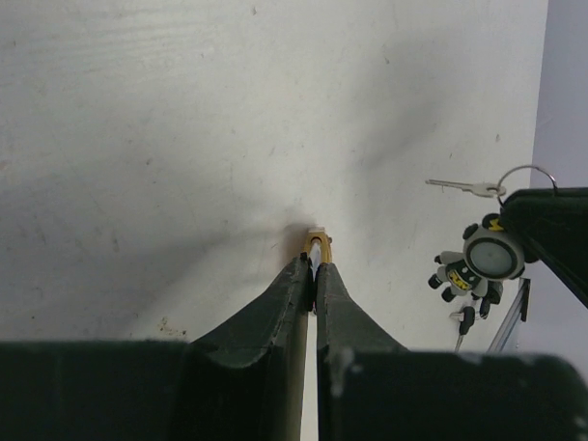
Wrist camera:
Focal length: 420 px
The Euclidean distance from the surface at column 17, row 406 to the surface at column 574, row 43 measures 68.6 cm.
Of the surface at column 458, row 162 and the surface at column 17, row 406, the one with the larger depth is the surface at column 458, row 162.
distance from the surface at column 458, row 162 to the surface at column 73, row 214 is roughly 30.9 cm
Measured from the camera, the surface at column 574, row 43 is 53.0 cm away.
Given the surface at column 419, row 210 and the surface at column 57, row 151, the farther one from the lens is the surface at column 419, row 210.
